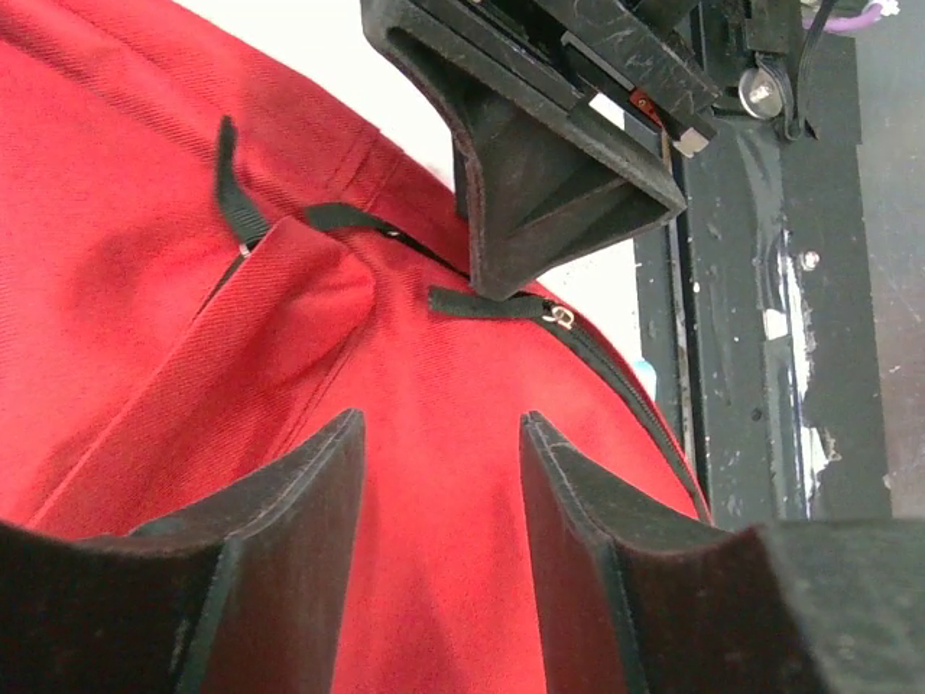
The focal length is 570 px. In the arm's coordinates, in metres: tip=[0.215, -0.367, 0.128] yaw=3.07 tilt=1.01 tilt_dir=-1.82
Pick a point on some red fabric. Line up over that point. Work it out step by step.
Red fabric: pixel (142, 404)
Spot straight below the gripper: (408, 423)
Gap right in the image ≈ -0.075 m
Gap up in the image ≈ 0.006 m
Image right, in the arm's axes = (cos(yaw), sin(yaw)) = (cos(3.07), sin(3.07)) = (-0.997, 0.072)
Image up, in the arm's axes = (-sin(yaw), cos(yaw)) = (-0.072, -0.997)
Move = gap right × image right + gap up × image up = -0.075 × (-0.997, 0.072) + 0.006 × (-0.072, -0.997) = (0.074, -0.011) m
New position = tip + move = (0.215, -0.367) + (0.074, -0.011) = (0.289, -0.378) m
Distance to move = √(0.074² + (-0.011)²) = 0.075 m
Lined up to begin with (within 0.02 m)? 0.075 ≥ 0.02, so no
